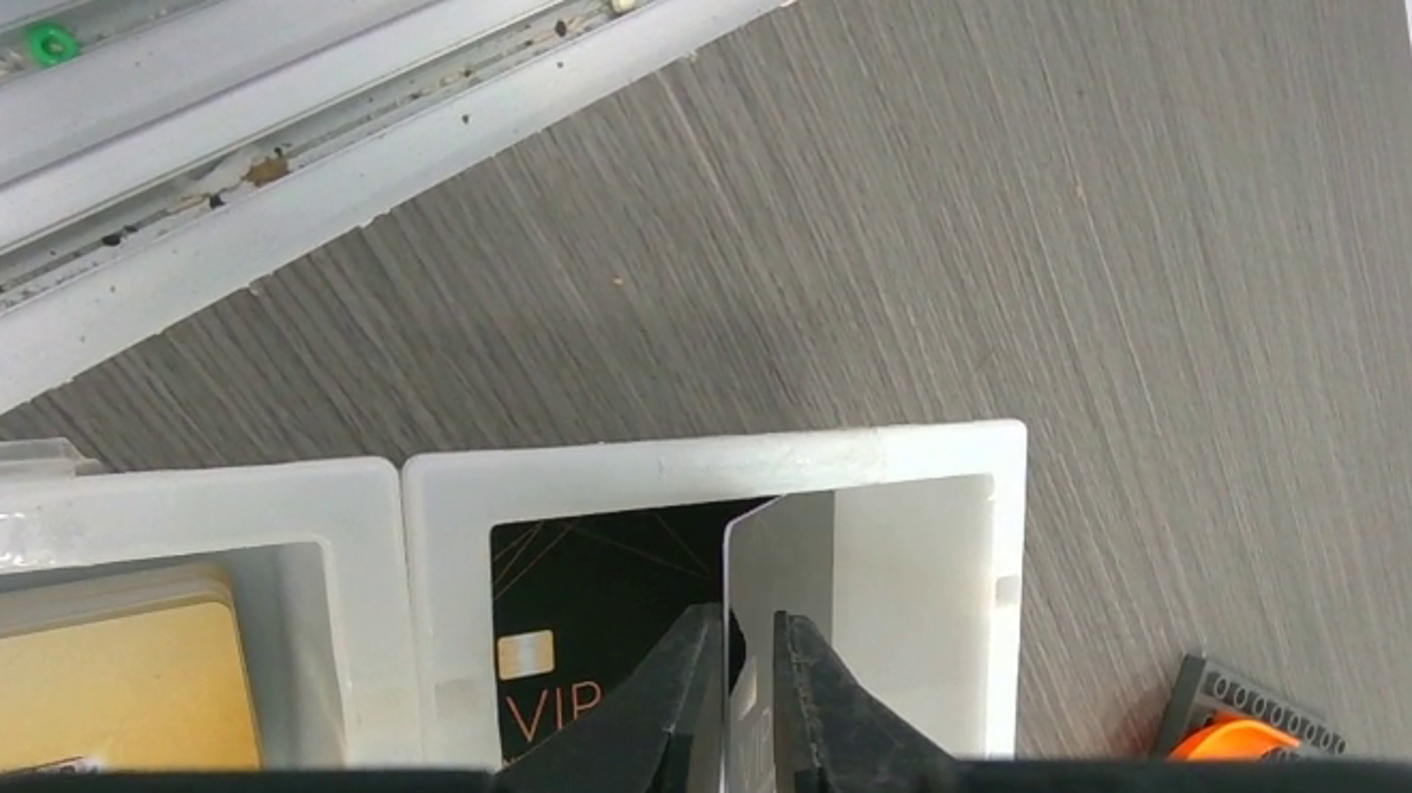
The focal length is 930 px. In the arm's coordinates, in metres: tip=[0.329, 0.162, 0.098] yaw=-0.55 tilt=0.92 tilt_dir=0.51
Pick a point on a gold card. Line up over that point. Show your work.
Gold card: pixel (108, 686)
Spot straight below the gripper: (620, 587)
Gap right in the picture ≈ -0.087 m
Gap up in the picture ≈ -0.009 m
Picture right, in the arm's axes = (cos(yaw), sin(yaw)) = (cos(-0.55), sin(-0.55)) = (0.853, -0.523)
Picture up, in the arm's axes = (-sin(yaw), cos(yaw)) = (0.523, 0.853)
Move = gap right · picture right + gap up · picture up = -0.087 · (0.853, -0.523) + (-0.009) · (0.523, 0.853) = (-0.079, 0.038) m
Target = tip + move = (0.329, 0.162) + (-0.079, 0.038) = (0.250, 0.200) m
Distance to move = √((-0.079)² + 0.038²) = 0.088 m
Lined up already (within 0.02 m)? 0.088 ≥ 0.02, so no
